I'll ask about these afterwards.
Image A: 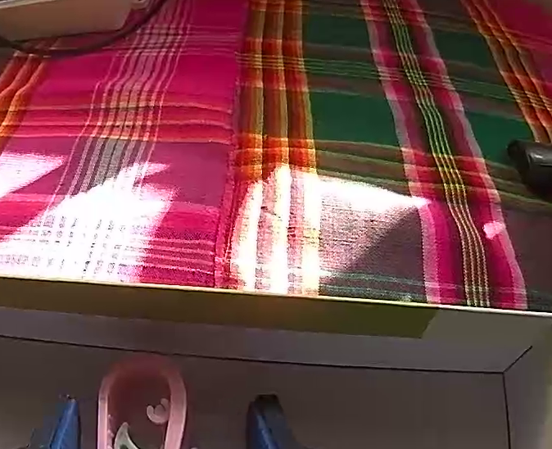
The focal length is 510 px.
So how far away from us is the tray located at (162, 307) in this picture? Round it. around 12 cm
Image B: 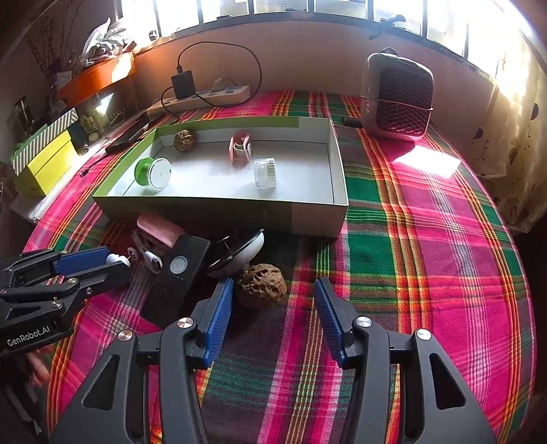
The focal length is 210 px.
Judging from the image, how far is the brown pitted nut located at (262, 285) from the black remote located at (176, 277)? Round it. around 5 cm
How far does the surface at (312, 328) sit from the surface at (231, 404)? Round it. around 7 cm
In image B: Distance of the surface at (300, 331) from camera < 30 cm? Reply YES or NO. YES
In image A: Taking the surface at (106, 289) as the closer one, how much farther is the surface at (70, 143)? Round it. around 8 cm
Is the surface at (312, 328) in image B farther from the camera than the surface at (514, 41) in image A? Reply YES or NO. NO
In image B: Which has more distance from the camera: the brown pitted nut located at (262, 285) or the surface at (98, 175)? the surface at (98, 175)
